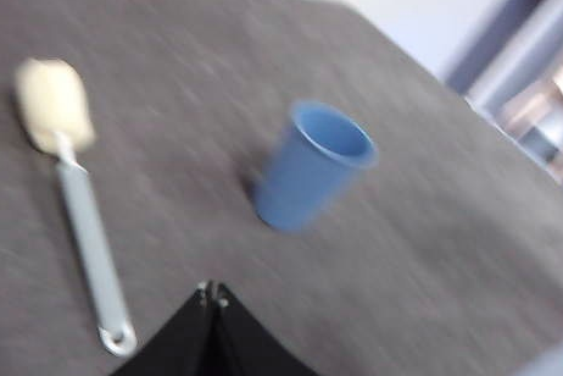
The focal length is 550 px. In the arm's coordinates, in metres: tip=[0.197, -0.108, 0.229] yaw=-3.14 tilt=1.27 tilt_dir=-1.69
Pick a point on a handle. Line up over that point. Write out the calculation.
Handle: at (115, 327)
Where the gripper would land: below the picture
Error right in the picture ≈ 0.011 m
Error up in the picture ≈ 0.147 m
Picture right, in the arm's axes = (cos(yaw), sin(yaw)) = (cos(-3.14), sin(-3.14)) = (-1.000, -0.002)
Picture up, in the arm's axes = (-sin(yaw), cos(yaw)) = (0.002, -1.000)
Move = error right × picture right + error up × picture up = 0.011 × (-1.000, -0.002) + 0.147 × (0.002, -1.000) = (-0.011, -0.147) m
New position = tip + move = (0.197, -0.108) + (-0.011, -0.147) = (0.186, -0.255) m
Distance to move = √((-0.011)² + (-0.147)²) = 0.147 m
Already lined up (within 0.02 m)? 0.147 ≥ 0.02, so no
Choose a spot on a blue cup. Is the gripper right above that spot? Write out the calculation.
Blue cup: at (334, 160)
Where the gripper would land: below the picture
Error right in the picture ≈ 0.150 m
Error up in the picture ≈ 0.284 m
Picture right, in the arm's axes = (cos(yaw), sin(yaw)) = (cos(-3.14), sin(-3.14)) = (-1.000, -0.002)
Picture up, in the arm's axes = (-sin(yaw), cos(yaw)) = (0.002, -1.000)
Move = error right × picture right + error up × picture up = 0.150 × (-1.000, -0.002) + 0.284 × (0.002, -1.000) = (-0.149, -0.284) m
New position = tip + move = (0.197, -0.108) + (-0.149, -0.284) = (0.048, -0.392) m
Distance to move = √((-0.149)² + (-0.284)²) = 0.321 m
Lined up (within 0.02 m)? 0.321 ≥ 0.02, so no
